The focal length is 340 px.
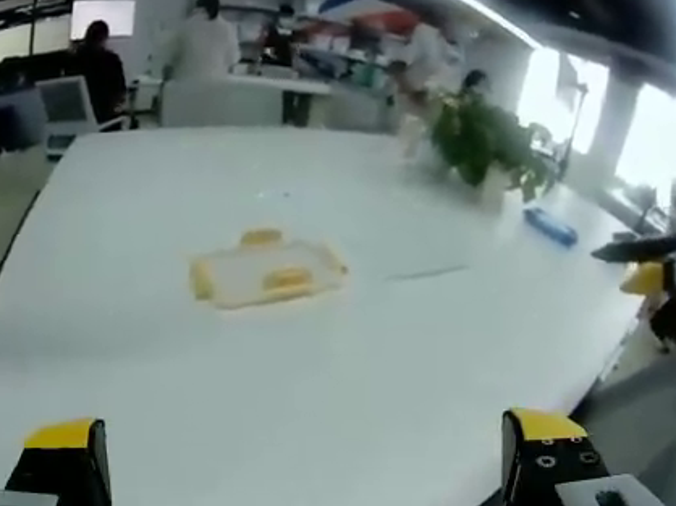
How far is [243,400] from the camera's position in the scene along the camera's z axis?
276 millimetres

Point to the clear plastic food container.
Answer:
(267, 274)

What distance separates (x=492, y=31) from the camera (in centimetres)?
496.3

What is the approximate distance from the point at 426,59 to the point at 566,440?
5.865 ft

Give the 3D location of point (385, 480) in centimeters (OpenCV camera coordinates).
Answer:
(4.4, 18.6, 23.5)

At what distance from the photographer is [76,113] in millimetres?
1460

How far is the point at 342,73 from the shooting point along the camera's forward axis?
17.301ft

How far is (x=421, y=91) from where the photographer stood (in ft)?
5.147

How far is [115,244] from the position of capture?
16.37 inches

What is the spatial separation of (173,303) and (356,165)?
695mm

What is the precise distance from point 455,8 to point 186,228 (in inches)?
257.30

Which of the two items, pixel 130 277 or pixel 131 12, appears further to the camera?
pixel 131 12

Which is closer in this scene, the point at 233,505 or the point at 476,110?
the point at 233,505

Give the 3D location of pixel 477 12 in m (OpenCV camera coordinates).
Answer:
(2.566, -4.199, 4.557)

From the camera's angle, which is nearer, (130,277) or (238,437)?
(238,437)

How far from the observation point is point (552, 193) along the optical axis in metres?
1.393

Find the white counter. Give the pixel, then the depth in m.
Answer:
(266, 404), 0.277 m

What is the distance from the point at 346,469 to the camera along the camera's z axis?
239mm

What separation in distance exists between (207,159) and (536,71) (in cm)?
635.9
